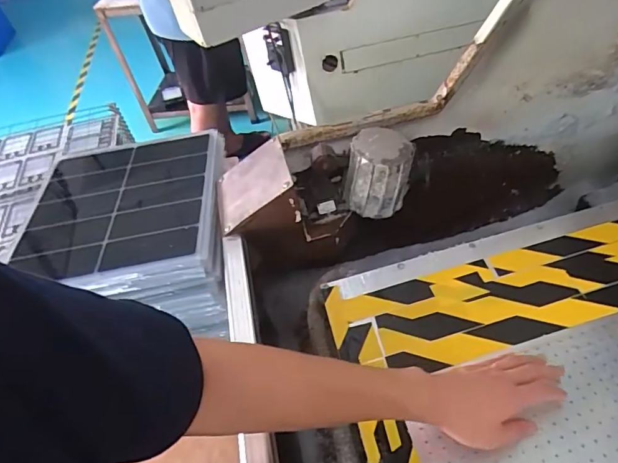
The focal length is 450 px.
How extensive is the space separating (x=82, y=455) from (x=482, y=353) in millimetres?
437

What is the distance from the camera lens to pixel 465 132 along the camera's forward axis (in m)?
0.788

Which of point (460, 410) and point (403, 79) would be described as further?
point (403, 79)

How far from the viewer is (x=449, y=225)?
94.4 centimetres

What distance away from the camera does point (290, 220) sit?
686mm

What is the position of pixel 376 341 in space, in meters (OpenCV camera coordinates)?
(0.093, 0.147, 0.598)

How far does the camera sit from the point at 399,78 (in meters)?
1.328

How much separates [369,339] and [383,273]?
11.2cm

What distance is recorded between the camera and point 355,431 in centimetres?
54.1

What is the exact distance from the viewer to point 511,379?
472mm

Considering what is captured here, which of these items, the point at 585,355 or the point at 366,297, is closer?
the point at 585,355

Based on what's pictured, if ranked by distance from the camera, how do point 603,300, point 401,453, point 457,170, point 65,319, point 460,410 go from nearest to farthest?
point 65,319
point 460,410
point 401,453
point 603,300
point 457,170

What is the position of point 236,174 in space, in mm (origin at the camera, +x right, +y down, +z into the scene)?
(-115, -94, 756)

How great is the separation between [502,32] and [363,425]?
59.1 cm

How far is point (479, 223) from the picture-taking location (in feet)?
3.170

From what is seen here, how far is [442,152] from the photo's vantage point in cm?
80.4

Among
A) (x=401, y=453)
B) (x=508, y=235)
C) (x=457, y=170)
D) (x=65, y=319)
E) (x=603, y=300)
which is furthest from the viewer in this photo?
(x=457, y=170)

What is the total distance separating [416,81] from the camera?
133.0 centimetres

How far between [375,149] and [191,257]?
30.5cm

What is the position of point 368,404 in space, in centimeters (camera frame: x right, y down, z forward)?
(5.8, 16.3, 42.5)

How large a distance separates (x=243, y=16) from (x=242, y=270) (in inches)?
28.25

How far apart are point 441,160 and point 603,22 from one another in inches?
13.55

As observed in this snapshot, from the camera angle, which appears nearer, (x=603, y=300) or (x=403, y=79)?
(x=603, y=300)
